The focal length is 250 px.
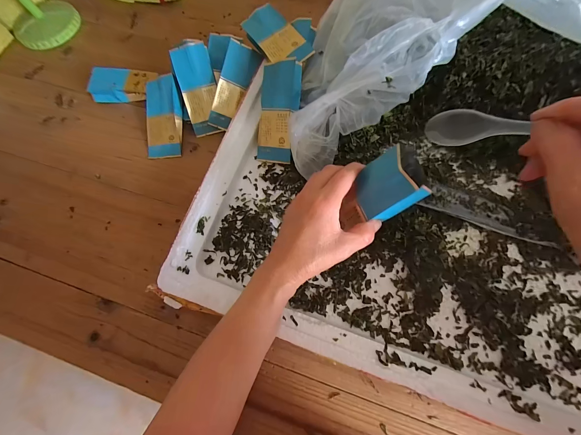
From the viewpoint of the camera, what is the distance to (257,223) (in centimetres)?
32.7

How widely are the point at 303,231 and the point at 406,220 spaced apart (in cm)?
15.4

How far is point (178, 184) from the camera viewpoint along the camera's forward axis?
0.381 metres

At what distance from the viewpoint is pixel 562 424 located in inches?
9.16

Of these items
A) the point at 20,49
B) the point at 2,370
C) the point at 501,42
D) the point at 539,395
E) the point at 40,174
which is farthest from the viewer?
the point at 2,370

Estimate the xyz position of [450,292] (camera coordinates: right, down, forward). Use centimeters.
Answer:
(19.0, 8.9, 29.2)

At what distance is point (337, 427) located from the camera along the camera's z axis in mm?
276

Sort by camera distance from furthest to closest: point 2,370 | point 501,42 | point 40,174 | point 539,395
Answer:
point 2,370 → point 40,174 → point 501,42 → point 539,395

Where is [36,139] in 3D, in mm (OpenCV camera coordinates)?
(-430, -132, 416)

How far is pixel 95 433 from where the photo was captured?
2.535ft

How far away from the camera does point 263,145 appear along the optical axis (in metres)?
0.350

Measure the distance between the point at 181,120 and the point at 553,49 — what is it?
48.9 cm

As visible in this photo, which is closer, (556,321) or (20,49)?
(556,321)

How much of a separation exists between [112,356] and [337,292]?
0.292m

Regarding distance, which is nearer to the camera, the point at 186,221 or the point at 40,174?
the point at 186,221

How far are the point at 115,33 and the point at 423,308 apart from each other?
72.6 cm

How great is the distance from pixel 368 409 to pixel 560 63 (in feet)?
1.466

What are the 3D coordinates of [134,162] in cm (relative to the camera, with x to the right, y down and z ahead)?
(-24.9, -8.8, 39.3)

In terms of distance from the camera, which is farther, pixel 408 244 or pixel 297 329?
pixel 408 244

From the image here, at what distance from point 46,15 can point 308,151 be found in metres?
0.636

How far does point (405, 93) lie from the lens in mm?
237

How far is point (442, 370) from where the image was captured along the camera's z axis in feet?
0.827

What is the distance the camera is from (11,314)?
12.84 inches
